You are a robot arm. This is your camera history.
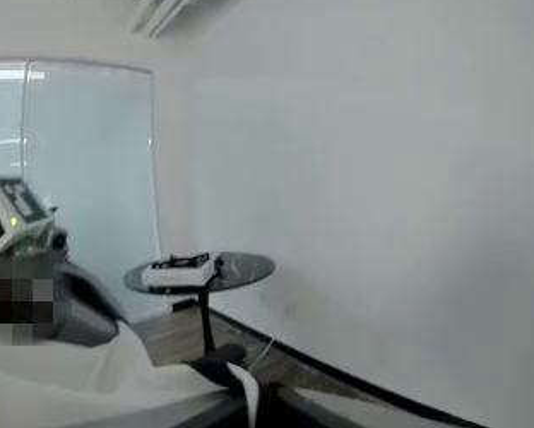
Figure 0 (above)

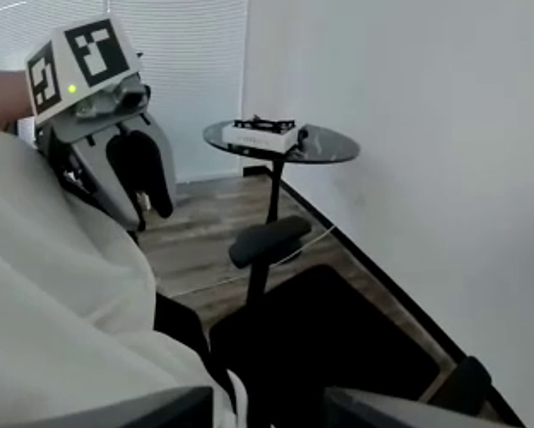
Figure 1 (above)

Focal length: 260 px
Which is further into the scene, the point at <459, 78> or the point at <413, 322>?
The point at <413, 322>
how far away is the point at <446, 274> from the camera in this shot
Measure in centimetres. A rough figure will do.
110 cm
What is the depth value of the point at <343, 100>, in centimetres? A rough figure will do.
161 cm
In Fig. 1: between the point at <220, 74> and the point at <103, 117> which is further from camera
The point at <220, 74>
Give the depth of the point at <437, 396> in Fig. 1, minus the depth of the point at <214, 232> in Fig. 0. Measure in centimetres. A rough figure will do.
-179 cm
